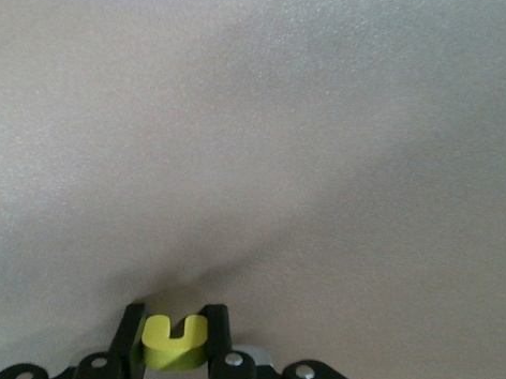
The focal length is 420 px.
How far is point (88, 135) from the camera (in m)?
0.152
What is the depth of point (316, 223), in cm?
15.5
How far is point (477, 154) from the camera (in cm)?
15.0
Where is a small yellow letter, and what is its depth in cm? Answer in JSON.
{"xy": [173, 342], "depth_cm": 13.7}
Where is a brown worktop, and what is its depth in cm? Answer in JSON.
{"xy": [202, 76], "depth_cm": 14.9}
